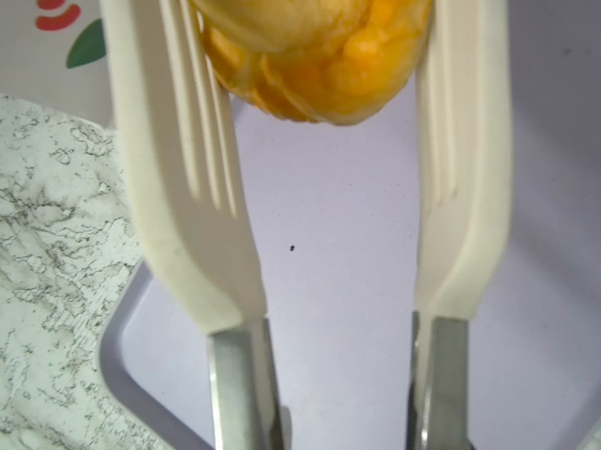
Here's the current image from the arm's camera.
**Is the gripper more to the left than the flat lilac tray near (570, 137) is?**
Yes

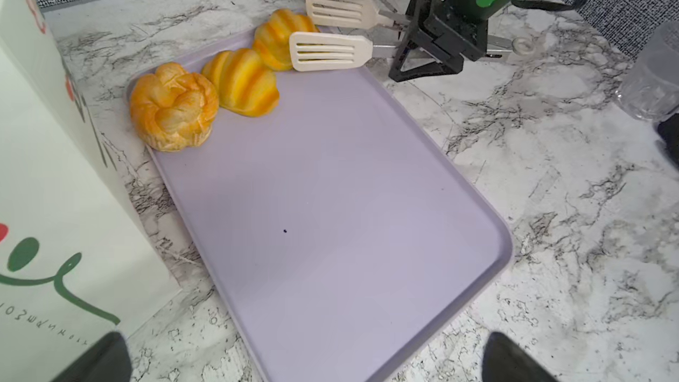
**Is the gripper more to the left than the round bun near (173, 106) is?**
No

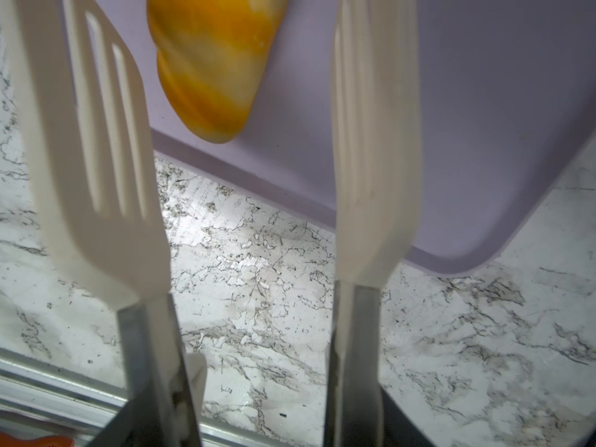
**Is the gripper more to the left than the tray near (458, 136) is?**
Yes

